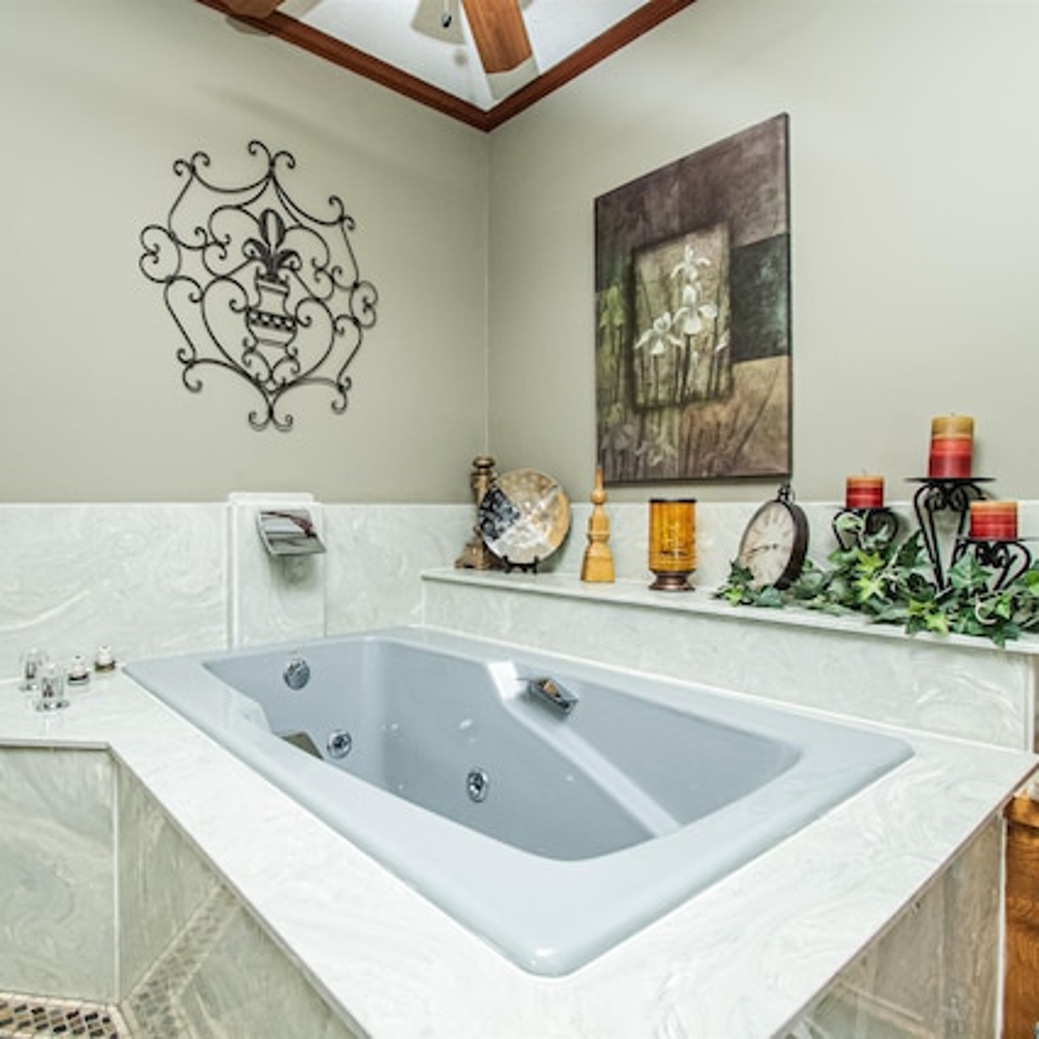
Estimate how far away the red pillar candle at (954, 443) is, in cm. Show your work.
Edges: (951, 414), (951, 479)
Actual size: about 13.5 cm
Size in the image = 479 - 414 = 65 px
Focal length: about 670 px
Depth = focal length * actual size / size in the image = 670 * 13.5 / 65 = 139.2 cm
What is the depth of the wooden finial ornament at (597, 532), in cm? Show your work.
Edges: (597, 467), (597, 584)
Actual size: about 36.4 cm
Size in the image = 584 - 467 = 117 px
Depth = focal length * actual size / size in the image = 670 * 36.4 / 117 = 208.4 cm
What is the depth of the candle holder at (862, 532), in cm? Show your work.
Edges: (832, 530), (902, 528)
Actual size: about 16.4 cm
Size in the image = sqrt((902 - 832)^2 + (530 - 528)^2) = 70 px
Depth = focal length * actual size / size in the image = 670 * 16.4 / 70 = 157.0 cm
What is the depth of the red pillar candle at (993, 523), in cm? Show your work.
Edges: (968, 521), (1018, 521)
Actual size: about 9.5 cm
Size in the image = 1018 - 968 = 50 px
Depth = focal length * actual size / size in the image = 670 * 9.5 / 50 = 127.3 cm
